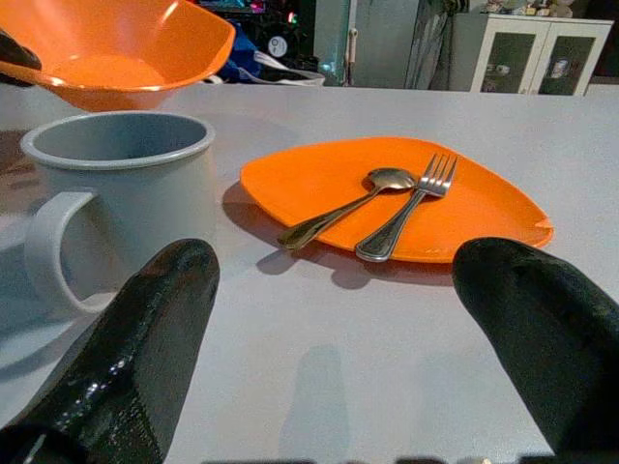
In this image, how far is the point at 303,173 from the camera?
0.336 metres

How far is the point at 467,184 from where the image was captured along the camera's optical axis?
0.336 meters

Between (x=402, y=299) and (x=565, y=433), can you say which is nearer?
(x=565, y=433)

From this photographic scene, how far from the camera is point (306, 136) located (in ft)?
1.455

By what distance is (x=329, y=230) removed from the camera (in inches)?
9.86

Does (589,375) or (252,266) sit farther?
(252,266)

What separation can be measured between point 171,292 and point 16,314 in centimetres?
16.4

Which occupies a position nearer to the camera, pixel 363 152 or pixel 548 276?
pixel 548 276

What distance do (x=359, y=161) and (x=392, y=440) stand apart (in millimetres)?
269

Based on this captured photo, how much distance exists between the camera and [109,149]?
0.220 meters

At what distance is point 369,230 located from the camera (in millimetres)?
265

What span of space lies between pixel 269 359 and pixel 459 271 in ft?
0.332

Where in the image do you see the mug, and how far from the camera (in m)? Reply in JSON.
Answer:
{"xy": [125, 194], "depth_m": 0.160}

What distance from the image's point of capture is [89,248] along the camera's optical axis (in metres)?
0.169

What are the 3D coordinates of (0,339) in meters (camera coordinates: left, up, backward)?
(0.136, -0.048, -0.172)

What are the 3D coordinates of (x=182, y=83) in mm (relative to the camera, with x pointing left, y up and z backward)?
(90, 104, -276)

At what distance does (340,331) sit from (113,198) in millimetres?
117

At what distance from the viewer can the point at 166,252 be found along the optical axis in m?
0.087
